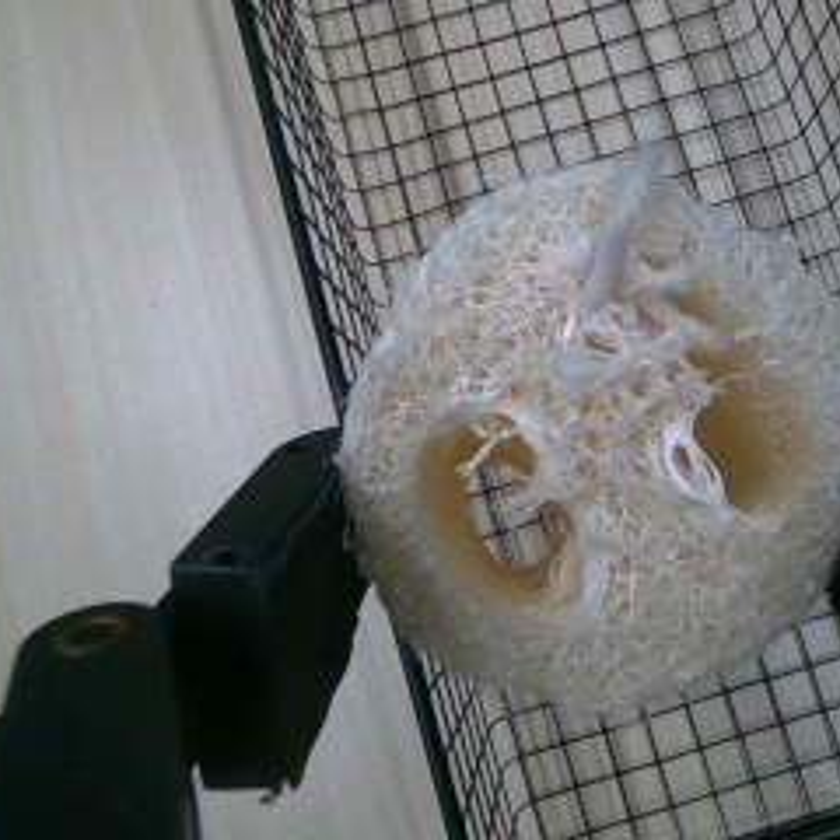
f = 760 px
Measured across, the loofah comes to 0.051 m.
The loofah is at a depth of 0.071 m.
